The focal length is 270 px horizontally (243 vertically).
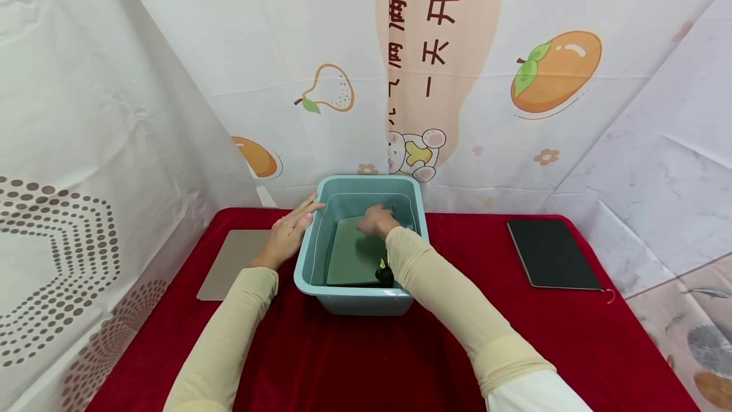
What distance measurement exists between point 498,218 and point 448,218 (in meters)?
0.13

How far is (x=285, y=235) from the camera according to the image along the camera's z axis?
50.8 centimetres

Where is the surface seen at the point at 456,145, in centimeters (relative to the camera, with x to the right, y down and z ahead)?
(19.0, -14.8, 57.8)

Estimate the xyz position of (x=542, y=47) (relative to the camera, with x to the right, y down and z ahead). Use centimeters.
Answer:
(28.6, -29.1, 43.8)

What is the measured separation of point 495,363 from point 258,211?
717 millimetres

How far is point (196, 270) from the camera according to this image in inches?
24.46

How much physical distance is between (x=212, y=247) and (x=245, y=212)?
15.0cm

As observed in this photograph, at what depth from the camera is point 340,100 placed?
508mm

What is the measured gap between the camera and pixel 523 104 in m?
0.51

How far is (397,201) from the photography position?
0.66 metres

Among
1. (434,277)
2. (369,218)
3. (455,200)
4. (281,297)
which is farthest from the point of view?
(455,200)

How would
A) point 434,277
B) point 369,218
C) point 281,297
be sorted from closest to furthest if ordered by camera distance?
point 434,277
point 369,218
point 281,297

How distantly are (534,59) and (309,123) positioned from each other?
428 millimetres

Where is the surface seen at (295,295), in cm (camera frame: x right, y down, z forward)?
(-16.3, 21.7, 58.5)

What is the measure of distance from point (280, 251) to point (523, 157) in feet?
1.86

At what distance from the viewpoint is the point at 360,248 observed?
0.62 m

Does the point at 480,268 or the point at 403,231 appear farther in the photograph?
the point at 480,268

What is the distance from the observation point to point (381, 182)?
24.18 inches

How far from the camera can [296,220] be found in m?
0.51

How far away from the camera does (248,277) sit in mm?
447

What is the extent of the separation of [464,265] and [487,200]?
210mm

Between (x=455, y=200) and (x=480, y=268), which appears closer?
(x=480, y=268)
